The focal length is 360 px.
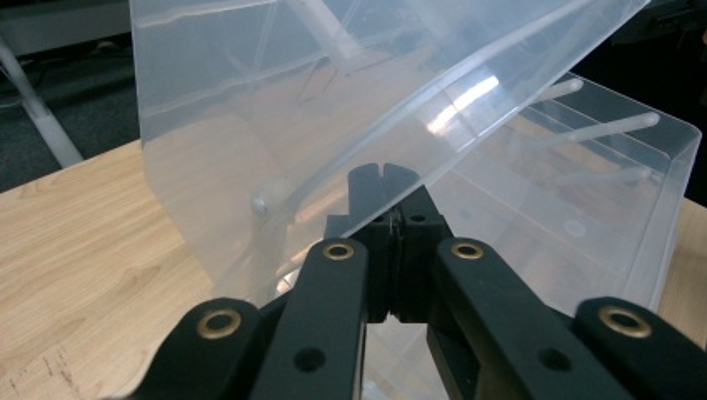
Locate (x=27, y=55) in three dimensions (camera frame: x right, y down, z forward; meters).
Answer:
(-1.436, -0.637, 1.586)

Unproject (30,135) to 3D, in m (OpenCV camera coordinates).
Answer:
(-1.183, -0.236, 1.317)

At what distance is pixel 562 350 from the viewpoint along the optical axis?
5.1 cm

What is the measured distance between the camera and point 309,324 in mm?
57

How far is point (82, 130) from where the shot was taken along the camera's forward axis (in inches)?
54.27

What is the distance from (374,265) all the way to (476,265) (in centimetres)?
2.5

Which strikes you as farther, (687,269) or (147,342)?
(687,269)

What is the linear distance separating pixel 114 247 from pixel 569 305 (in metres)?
0.426

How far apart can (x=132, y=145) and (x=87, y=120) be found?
1.283 meters

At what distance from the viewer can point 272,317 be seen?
6.8 centimetres

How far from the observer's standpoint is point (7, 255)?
322 mm

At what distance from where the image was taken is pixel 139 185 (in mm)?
395

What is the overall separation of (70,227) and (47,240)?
2.1 cm

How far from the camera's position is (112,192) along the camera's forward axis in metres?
0.385

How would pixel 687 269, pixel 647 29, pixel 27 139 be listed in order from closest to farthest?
pixel 647 29 < pixel 687 269 < pixel 27 139

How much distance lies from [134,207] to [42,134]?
1309mm

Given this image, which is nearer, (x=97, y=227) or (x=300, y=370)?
(x=300, y=370)

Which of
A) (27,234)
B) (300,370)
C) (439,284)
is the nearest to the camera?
(300,370)

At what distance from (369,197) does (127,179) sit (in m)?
0.400

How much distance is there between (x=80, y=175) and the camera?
15.55 inches

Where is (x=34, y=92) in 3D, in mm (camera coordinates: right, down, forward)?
(-1163, -393, 1308)

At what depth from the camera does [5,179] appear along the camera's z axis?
1177 millimetres

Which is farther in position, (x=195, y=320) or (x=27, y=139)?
(x=27, y=139)
